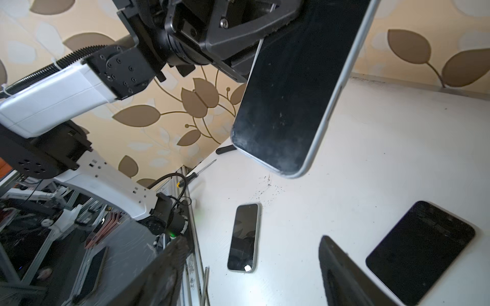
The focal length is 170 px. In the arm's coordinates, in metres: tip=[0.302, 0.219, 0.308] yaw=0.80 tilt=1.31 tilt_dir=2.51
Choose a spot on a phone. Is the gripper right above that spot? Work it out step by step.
Phone: at (242, 255)
Going straight down, the gripper lands: below the image
Gap right in the image ≈ -0.174 m
Gap up in the image ≈ 0.094 m
Image right, in the arm's axes = (cos(yaw), sin(yaw)) = (cos(0.80), sin(0.80)) = (0.697, 0.717)
Image up, in the arm's axes = (-sin(yaw), cos(yaw)) = (-0.717, 0.697)
Move = gap right × image right + gap up × image up = -0.174 × (0.697, 0.717) + 0.094 × (-0.717, 0.697) = (-0.189, -0.059) m
Target = tip + move = (0.302, 0.219) + (-0.189, -0.059) = (0.113, 0.160) m
Distance to move = √((-0.189)² + (-0.059)²) = 0.198 m
Lined up (within 0.02 m)? 0.198 ≥ 0.02, so no
